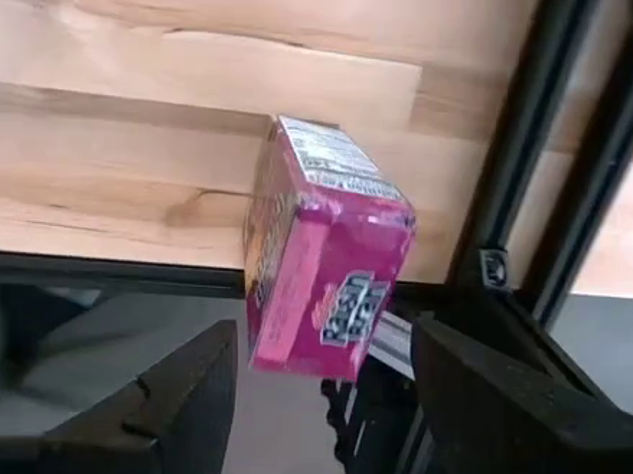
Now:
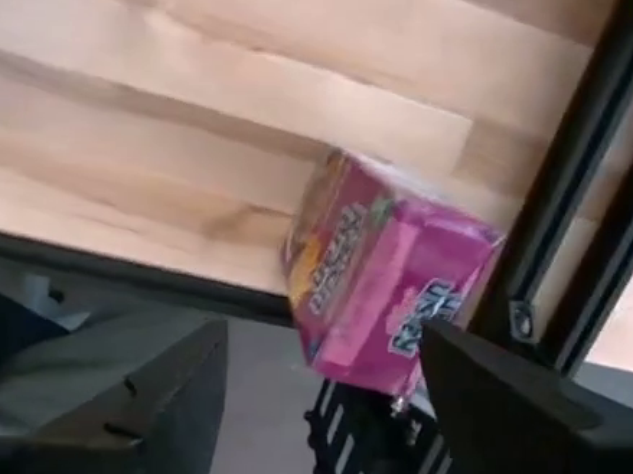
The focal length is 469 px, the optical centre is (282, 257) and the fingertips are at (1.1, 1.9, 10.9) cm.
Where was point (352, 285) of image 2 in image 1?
[272, 287]
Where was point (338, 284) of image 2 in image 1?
[270, 280]
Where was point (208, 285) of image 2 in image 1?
[175, 271]
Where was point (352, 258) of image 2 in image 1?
[276, 255]
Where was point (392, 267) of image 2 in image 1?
[308, 266]
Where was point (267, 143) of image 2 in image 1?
[206, 124]
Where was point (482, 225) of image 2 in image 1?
[399, 210]
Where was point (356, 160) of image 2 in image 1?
[285, 141]
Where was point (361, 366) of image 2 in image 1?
[297, 361]
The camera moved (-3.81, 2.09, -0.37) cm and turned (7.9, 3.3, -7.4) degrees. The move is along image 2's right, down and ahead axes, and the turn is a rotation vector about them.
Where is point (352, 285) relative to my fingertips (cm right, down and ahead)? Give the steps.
Match in image 1: (272, 287)
Lens distortion: small
Corrected for the turn = (272, 287) rotated by (-7.9, -3.3, 7.4) degrees = (236, 350)
Disparity in x = 236 − 352 = -116 px
Pixels from centre = 236 − 282 = -46 px
Depth = (focal length × move right − pixels from centre × move ahead) ÷ disparity = (469 × (-3.81) − (-46) × (-0.37)) ÷ (-116) = (-1786.89 − 17.02) ÷ (-116) = -1803.91 ÷ (-116) = 15.6 cm
Right of the camera = (x − centre x) × depth ÷ focal length = (352 − 282) × 15.6 ÷ 469 = 2.3 cm
Down from the camera = (y − centre y) × depth ÷ focal length = (285 − 257) × 15.6 ÷ 469 = 0.9 cm
Offset = (right, down, depth) − fingertips = (2.3, 0.9, 15.6) − (1.1, 1.9, 10.9) = (1.2, -1.0, 4.7) cm
Is that point where the fingertips would close? no
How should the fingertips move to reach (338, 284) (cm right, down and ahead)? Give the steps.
Match in image 1: (270, 280)
Lens distortion: small
Corrected for the turn = (270, 280) rotated by (-7.9, -3.3, 7.4) degrees = (235, 342)
Disparity in x = 235 − 338 = -103 px
Pixels from centre = 235 − 282 = -47 px
Depth = (focal length × move right − pixels from centre × move ahead) ÷ disparity = (469 × (-3.81) − (-47) × (-0.37)) ÷ (-103) = (-1786.89 − 17.39) ÷ (-103) = -1804.28 ÷ (-103) = 17.5 cm
Right of the camera = (x − centre x) × depth ÷ focal length = (338 − 282) × 17.5 ÷ 469 = 2.1 cm
Down from the camera = (y − centre y) × depth ÷ focal length = (284 − 257) × 17.5 ÷ 469 = 1.0 cm
Offset = (right, down, depth) − fingertips = (2.1, 1.0, 17.5) − (1.1, 1.9, 10.9) = (1.0, -0.9, 6.6) cm
Is that point where the fingertips would close? no
